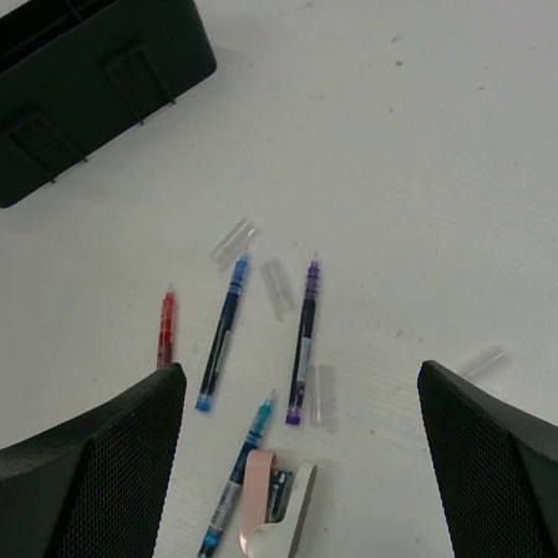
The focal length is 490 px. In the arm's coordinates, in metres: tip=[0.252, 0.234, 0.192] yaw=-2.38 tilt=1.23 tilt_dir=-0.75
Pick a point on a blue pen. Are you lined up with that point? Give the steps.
Blue pen: pixel (222, 330)
Going straight down, the gripper lands at: (351, 429)
Offset right in the picture ~ -0.088 m
Offset up in the picture ~ 0.069 m
Picture right, in the arm's axes = (cos(yaw), sin(yaw)) = (cos(-2.38), sin(-2.38)) = (-0.724, -0.690)
Picture up, in the arm's axes = (-sin(yaw), cos(yaw)) = (0.690, -0.724)
Move = offset right * picture right + offset up * picture up = -0.088 * (-0.724, -0.690) + 0.069 * (0.690, -0.724) = (0.111, 0.011) m
New position = tip + move = (0.252, 0.234) + (0.111, 0.011) = (0.363, 0.245) m
Distance to move = sqrt(0.111**2 + 0.011**2) = 0.112 m
Lined up (within 0.02 m)? 0.112 >= 0.02, so no
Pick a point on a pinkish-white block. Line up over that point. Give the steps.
Pinkish-white block: pixel (278, 508)
Going straight down, the gripper lands at: (351, 429)
Offset right in the picture ~ -0.043 m
Offset up in the picture ~ -0.048 m
Picture right, in the arm's axes = (cos(yaw), sin(yaw)) = (cos(-2.38), sin(-2.38)) = (-0.724, -0.690)
Picture up, in the arm's axes = (-sin(yaw), cos(yaw)) = (0.690, -0.724)
Move = offset right * picture right + offset up * picture up = -0.043 * (-0.724, -0.690) + (-0.048) * (0.690, -0.724) = (-0.002, 0.064) m
New position = tip + move = (0.252, 0.234) + (-0.002, 0.064) = (0.250, 0.298) m
Distance to move = sqrt((-0.002)**2 + 0.064**2) = 0.064 m
Lined up to begin with (within 0.02 m)? 0.064 >= 0.02, so no
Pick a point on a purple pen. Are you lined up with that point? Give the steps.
Purple pen: pixel (302, 339)
Going straight down, the gripper lands at: (351, 429)
Offset right in the picture ~ -0.031 m
Offset up in the picture ~ 0.060 m
Picture right, in the arm's axes = (cos(yaw), sin(yaw)) = (cos(-2.38), sin(-2.38)) = (-0.724, -0.690)
Picture up, in the arm's axes = (-sin(yaw), cos(yaw)) = (0.690, -0.724)
Move = offset right * picture right + offset up * picture up = -0.031 * (-0.724, -0.690) + 0.060 * (0.690, -0.724) = (0.064, -0.022) m
New position = tip + move = (0.252, 0.234) + (0.064, -0.022) = (0.316, 0.212) m
Distance to move = sqrt(0.064**2 + (-0.022)**2) = 0.068 m
Lined up (within 0.02 m)? 0.068 >= 0.02, so no
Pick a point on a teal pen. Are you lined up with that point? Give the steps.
Teal pen: pixel (234, 486)
Going straight down, the gripper lands at: (351, 429)
Offset right in the picture ~ -0.073 m
Offset up in the picture ~ -0.035 m
Picture right, in the arm's axes = (cos(yaw), sin(yaw)) = (cos(-2.38), sin(-2.38)) = (-0.724, -0.690)
Picture up, in the arm's axes = (-sin(yaw), cos(yaw)) = (0.690, -0.724)
Move = offset right * picture right + offset up * picture up = -0.073 * (-0.724, -0.690) + (-0.035) * (0.690, -0.724) = (0.029, 0.076) m
New position = tip + move = (0.252, 0.234) + (0.029, 0.076) = (0.281, 0.310) m
Distance to move = sqrt(0.029**2 + 0.076**2) = 0.081 m
Lined up (within 0.02 m)? 0.081 >= 0.02, so no
